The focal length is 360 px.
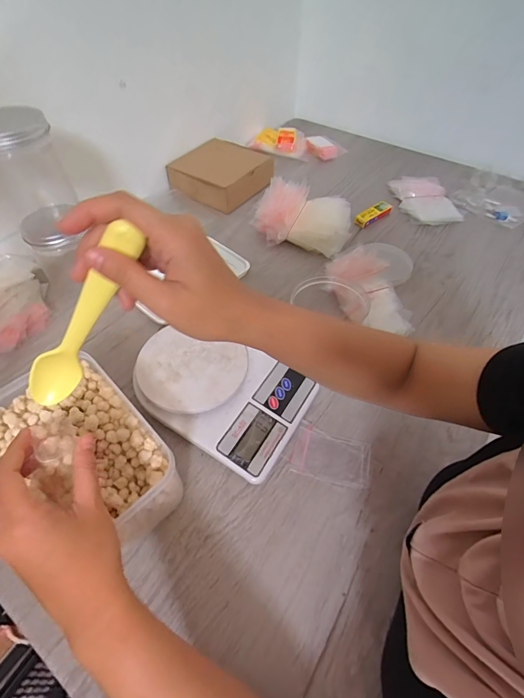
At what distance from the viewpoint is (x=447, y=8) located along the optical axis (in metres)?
0.58

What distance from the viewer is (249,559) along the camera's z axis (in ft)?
1.17

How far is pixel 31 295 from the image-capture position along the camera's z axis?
524 millimetres

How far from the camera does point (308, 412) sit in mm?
454

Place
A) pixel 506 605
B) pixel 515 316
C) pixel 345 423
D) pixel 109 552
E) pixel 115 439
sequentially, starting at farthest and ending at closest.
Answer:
pixel 515 316, pixel 345 423, pixel 115 439, pixel 109 552, pixel 506 605

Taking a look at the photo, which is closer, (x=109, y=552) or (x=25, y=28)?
(x=109, y=552)

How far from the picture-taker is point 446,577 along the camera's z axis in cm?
25.8

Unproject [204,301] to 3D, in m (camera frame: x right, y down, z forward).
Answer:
(-0.034, -0.028, 0.211)

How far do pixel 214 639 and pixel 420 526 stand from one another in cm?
20.2

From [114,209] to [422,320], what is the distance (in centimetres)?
49.1

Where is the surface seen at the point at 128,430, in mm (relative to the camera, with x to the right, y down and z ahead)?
(-131, 79, 355)

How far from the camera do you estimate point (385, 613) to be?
329 mm

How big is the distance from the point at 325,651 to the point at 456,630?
0.15m

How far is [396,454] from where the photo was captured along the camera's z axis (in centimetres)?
42.1

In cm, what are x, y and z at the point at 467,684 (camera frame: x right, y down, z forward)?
(11.1, 18.1, 20.3)

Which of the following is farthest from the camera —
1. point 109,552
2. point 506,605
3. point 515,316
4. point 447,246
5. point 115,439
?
point 447,246

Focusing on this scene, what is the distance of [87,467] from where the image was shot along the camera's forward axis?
26.8cm

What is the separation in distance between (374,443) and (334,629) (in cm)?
18.4

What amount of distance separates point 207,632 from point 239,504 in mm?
107

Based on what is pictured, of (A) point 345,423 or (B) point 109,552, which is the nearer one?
(B) point 109,552

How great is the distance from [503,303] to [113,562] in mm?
645

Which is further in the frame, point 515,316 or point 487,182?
point 487,182

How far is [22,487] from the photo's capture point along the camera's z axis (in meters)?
0.24
